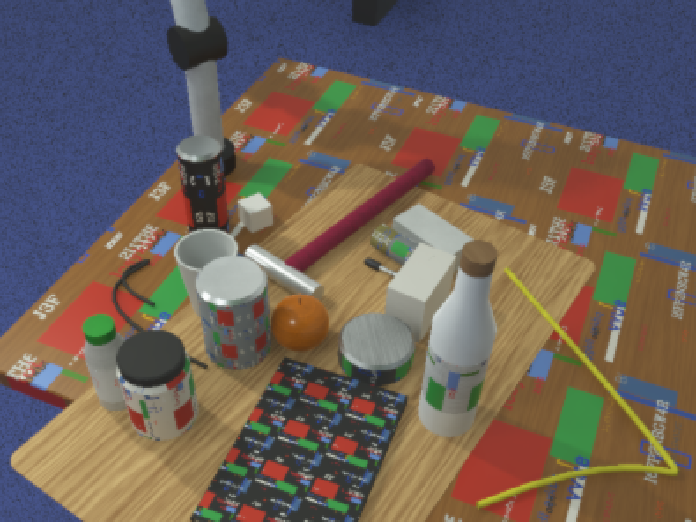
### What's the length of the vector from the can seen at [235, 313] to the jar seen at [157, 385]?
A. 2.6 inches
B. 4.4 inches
B

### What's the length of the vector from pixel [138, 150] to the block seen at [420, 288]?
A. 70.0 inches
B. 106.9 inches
A

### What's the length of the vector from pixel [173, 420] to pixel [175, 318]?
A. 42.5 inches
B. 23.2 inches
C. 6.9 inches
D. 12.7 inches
C

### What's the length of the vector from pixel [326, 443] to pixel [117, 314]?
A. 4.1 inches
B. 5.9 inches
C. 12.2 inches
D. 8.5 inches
C

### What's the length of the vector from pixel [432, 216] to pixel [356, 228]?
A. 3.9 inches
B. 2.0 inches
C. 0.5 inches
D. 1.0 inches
A

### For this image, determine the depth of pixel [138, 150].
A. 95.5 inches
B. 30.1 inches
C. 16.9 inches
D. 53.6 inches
A

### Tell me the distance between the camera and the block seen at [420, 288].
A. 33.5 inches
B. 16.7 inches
A

